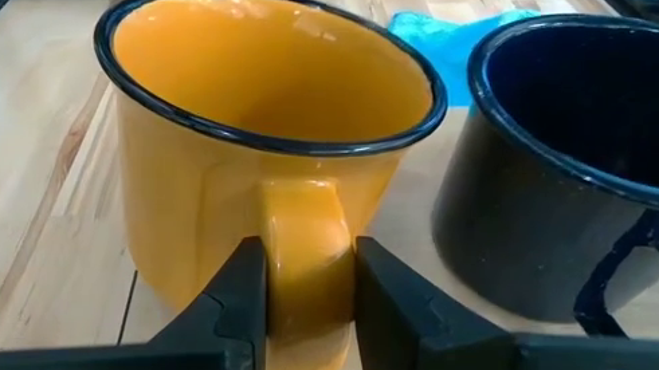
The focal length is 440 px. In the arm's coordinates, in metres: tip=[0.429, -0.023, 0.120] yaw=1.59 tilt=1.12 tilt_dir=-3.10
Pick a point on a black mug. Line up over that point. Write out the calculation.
Black mug: pixel (584, 172)
Spot straight below the gripper: (312, 258)
Gap right in the picture ≈ 0.082 m
Gap up in the picture ≈ 0.028 m
Picture right, in the arm's axes = (cos(yaw), sin(yaw)) = (cos(1.59), sin(1.59)) = (-0.019, 1.000)
Picture up, in the arm's axes = (-sin(yaw), cos(yaw)) = (-1.000, -0.019)
Move = gap right × picture right + gap up × picture up = 0.082 × (-0.019, 1.000) + 0.028 × (-1.000, -0.019) = (-0.030, 0.081) m
Target = tip + move = (0.429, -0.023) + (-0.030, 0.081) = (0.399, 0.058) m
Distance to move = √((-0.030)² + 0.081²) = 0.086 m
Lined up before moving (within 0.02 m)? 0.086 ≥ 0.02, so no
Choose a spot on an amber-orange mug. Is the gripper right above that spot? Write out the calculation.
Amber-orange mug: pixel (236, 211)
Spot straight below the gripper: (312, 258)
Gap right in the picture ≈ -0.019 m
Gap up in the picture ≈ 0.007 m
Picture right, in the arm's axes = (cos(yaw), sin(yaw)) = (cos(1.59), sin(1.59)) = (-0.019, 1.000)
Picture up, in the arm's axes = (-sin(yaw), cos(yaw)) = (-1.000, -0.019)
Move = gap right × picture right + gap up × picture up = -0.019 × (-0.019, 1.000) + 0.007 × (-1.000, -0.019) = (-0.007, -0.019) m
Target = tip + move = (0.429, -0.023) + (-0.007, -0.019) = (0.422, -0.042) m
Distance to move = √((-0.007)² + (-0.019)²) = 0.02025 m
Lined up (within 0.02 m)? 0.02025 ≥ 0.02, so no
